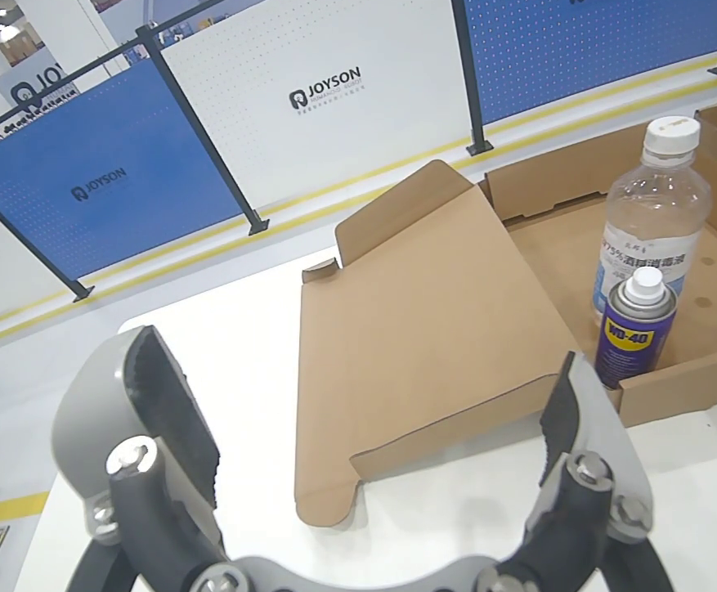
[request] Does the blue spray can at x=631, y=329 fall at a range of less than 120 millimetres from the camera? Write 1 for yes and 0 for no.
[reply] 0
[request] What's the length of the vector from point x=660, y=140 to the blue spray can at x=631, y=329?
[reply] Roughly 122 millimetres
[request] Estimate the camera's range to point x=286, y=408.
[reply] Roughly 420 millimetres
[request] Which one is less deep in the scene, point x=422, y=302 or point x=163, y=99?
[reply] Point x=422, y=302
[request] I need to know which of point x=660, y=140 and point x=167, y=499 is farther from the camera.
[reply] Point x=660, y=140
